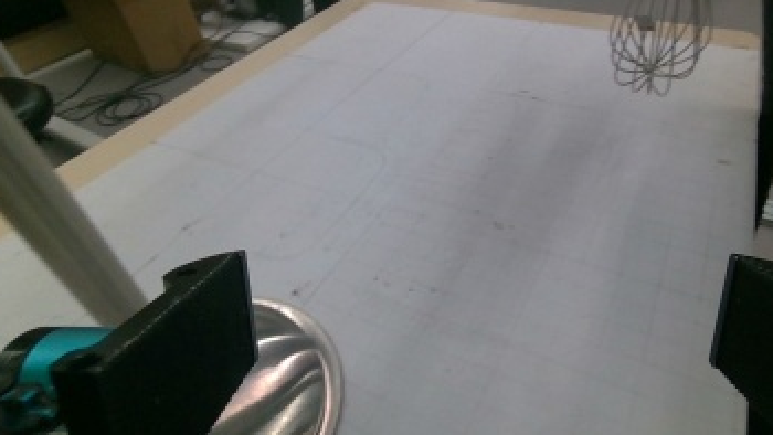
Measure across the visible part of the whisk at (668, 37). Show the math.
Physical span ≈ 11.6 cm
Edge pixels: (610, 37), (710, 37)
Span in pixels = 710 - 610 = 100 px
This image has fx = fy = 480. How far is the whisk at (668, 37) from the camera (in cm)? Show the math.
Distance from the camera = focal length · physical span / span in pixels = 480 · 11.6 / 100 = 55.7 cm
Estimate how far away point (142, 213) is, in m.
0.375
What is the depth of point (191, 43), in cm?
202.7
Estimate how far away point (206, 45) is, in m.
2.084
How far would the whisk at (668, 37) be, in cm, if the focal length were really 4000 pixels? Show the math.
Distance from the camera = focal length · physical span / span in pixels = 4000 · 11.6 / 100 = 464.0 cm
